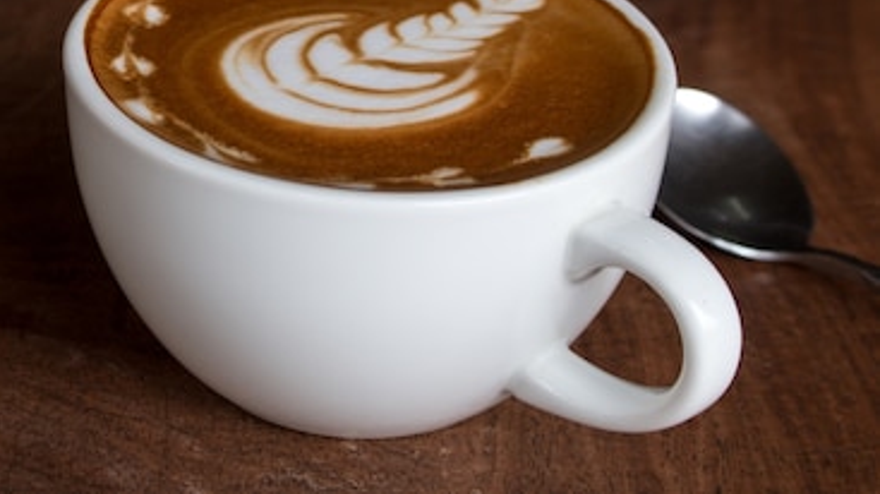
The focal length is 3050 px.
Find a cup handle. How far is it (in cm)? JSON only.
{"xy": [686, 308], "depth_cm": 48.4}
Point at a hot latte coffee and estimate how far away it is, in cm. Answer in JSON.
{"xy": [370, 61], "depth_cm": 54.2}
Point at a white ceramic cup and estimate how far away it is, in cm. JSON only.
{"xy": [401, 274], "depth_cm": 49.3}
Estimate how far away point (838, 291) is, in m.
0.568
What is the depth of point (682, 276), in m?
0.486
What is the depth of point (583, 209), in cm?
49.6
